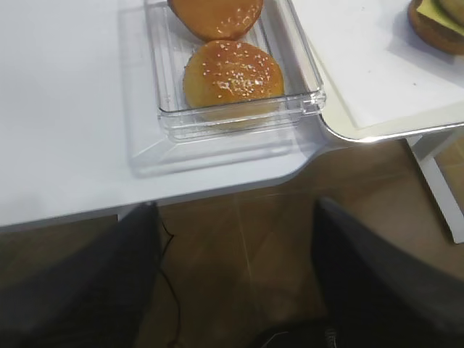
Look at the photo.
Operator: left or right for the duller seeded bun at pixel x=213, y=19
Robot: Left, as far as I can tell.
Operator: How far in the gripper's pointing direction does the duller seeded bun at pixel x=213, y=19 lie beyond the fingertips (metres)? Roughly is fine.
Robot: Something like 0.27 metres.
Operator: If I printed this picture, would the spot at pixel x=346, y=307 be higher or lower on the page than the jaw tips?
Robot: The spot at pixel x=346, y=307 is lower in the picture.
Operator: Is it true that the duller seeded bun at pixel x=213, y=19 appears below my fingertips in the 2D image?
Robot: No.
